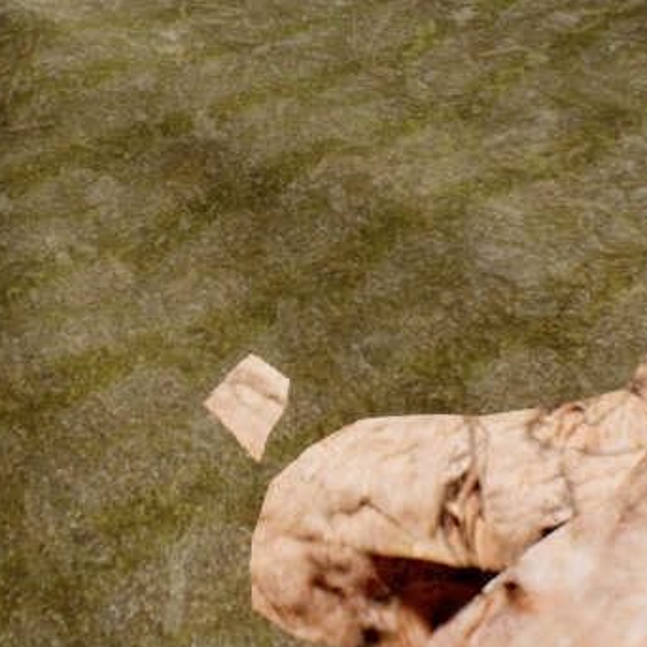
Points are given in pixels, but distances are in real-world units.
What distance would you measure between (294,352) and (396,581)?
437 cm

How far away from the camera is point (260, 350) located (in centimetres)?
1242

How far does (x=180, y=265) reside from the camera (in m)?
13.6

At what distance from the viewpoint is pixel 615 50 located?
15836 millimetres

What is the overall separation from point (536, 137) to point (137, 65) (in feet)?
38.1

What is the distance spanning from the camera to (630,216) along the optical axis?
12.9 meters

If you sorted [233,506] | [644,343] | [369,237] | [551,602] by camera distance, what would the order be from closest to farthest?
[551,602]
[233,506]
[644,343]
[369,237]

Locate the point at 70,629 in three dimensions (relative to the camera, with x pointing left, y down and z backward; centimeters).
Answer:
(379, 442, -954)

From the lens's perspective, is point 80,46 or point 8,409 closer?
point 8,409

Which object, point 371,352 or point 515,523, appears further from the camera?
point 371,352

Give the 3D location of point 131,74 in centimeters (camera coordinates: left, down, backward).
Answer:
(582, -752, -1684)

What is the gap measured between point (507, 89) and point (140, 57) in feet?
35.9

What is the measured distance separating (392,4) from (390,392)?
14.2 m

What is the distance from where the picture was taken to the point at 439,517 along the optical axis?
9.79 m

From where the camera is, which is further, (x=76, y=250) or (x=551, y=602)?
(x=76, y=250)

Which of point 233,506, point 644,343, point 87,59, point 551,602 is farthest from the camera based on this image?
point 87,59

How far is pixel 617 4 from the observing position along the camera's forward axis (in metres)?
16.8

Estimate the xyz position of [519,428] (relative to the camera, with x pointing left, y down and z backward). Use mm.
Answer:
(-3037, 1547, -10545)

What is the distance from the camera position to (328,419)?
11.5m

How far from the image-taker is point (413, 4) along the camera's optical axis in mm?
19019

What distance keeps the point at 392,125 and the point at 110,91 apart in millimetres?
8310

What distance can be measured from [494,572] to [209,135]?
11755 mm

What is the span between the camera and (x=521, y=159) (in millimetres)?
14286
